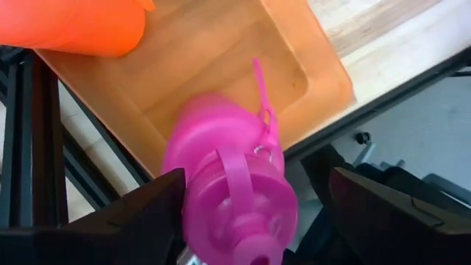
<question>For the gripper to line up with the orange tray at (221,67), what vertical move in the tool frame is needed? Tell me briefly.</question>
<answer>3.7cm up in the tool frame.</answer>
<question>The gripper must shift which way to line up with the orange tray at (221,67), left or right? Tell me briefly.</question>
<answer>Left, that's it.</answer>
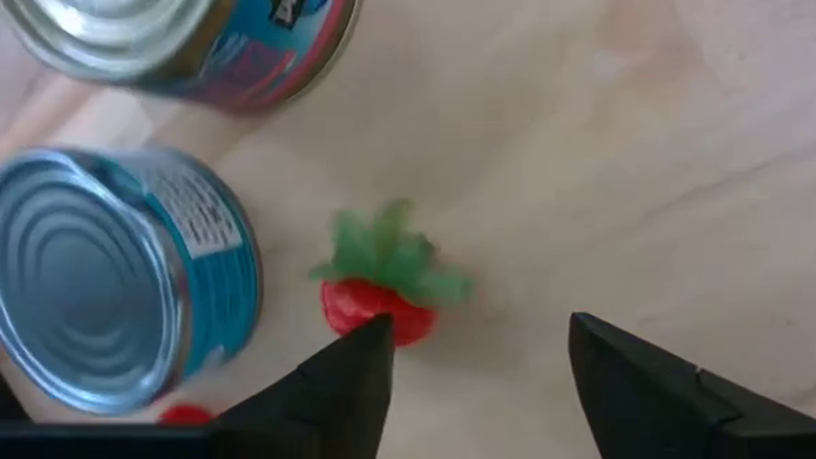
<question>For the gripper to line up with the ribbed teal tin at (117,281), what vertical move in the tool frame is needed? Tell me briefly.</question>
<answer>0.4cm up in the tool frame.</answer>
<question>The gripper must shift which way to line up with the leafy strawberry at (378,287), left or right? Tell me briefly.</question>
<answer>Left, that's it.</answer>
